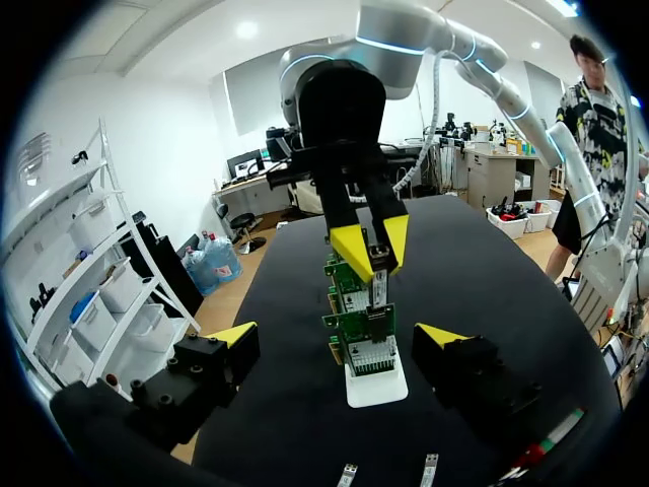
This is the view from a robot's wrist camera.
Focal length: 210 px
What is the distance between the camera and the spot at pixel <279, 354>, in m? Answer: Approximately 0.318 metres.
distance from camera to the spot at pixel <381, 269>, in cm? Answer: Approximately 15.7 centimetres.
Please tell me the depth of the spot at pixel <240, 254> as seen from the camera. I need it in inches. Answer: Approximately 92.4 inches.
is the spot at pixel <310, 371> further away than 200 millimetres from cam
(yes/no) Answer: Yes.
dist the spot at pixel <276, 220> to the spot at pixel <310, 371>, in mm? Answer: Approximately 2876 millimetres.
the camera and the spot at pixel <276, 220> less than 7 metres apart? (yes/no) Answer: Yes.
